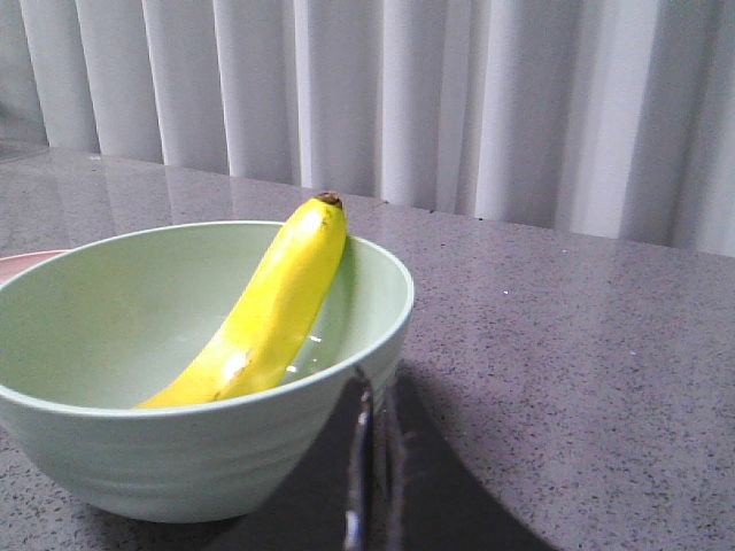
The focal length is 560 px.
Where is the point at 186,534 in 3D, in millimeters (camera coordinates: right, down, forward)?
(-83, 121, 253)

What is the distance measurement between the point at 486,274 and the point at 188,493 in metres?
0.375

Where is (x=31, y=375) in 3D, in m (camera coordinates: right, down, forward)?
(-0.158, 0.052, 0.263)

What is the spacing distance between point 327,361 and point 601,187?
16.86 inches

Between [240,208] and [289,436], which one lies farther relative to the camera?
[240,208]

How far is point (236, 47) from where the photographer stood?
0.812 metres

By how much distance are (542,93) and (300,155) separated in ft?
1.182

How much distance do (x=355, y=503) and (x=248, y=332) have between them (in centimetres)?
22.6

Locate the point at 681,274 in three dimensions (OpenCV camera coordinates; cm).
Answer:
(29.0, 1.1, 53.1)

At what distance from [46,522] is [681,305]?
1.528 ft

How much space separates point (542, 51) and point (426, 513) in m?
0.630

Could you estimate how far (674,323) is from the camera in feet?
1.453

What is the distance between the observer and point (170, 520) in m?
0.215

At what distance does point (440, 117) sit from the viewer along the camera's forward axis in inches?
27.79

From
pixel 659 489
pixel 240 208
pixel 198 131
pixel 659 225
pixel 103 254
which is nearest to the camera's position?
pixel 659 489

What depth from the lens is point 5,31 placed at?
105.4 centimetres

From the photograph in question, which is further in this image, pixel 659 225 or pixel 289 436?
pixel 659 225

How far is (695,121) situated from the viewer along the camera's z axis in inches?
22.77

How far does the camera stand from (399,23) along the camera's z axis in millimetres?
673

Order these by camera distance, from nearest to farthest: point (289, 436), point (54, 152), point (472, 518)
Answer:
point (472, 518), point (289, 436), point (54, 152)

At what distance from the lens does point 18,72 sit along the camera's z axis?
1082 millimetres

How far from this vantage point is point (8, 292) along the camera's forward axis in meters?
0.269

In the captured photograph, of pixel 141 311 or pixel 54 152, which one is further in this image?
pixel 54 152
